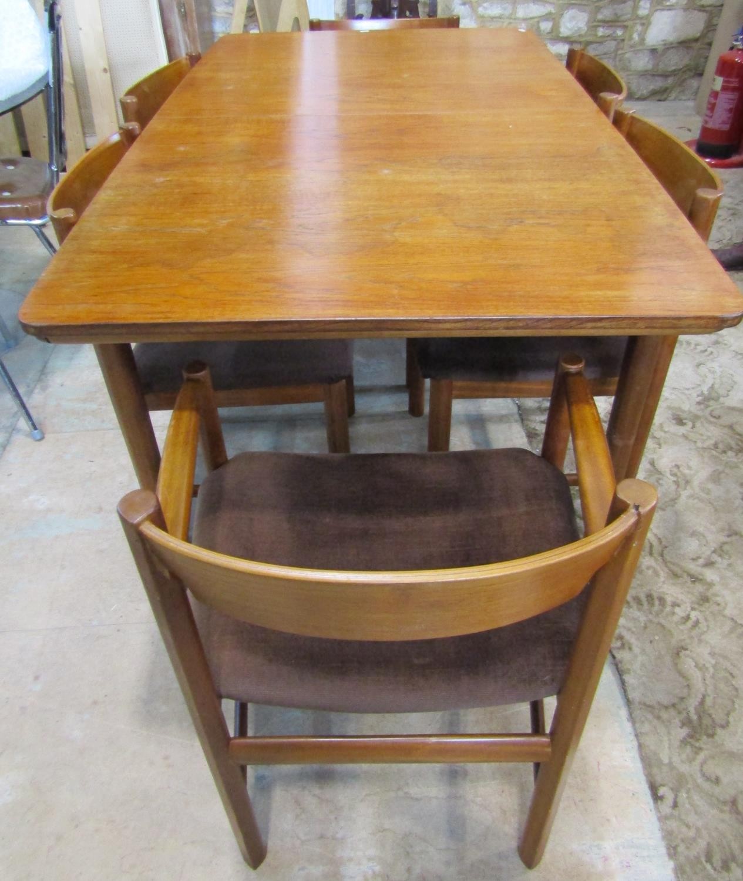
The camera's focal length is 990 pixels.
[INFO] the chair back post near (587, 664) → the chair backrest near (376, 591) length: 37 centimeters
[INFO] measured depth of the chair back post near (587, 664): 119 centimeters
[INFO] the rough stone block near (674, 26) depth from viewpoint: 430 centimeters
[INFO] nearest to cam (the chair backrest near (376, 591)|the surface at (601, 633)): the chair backrest near (376, 591)
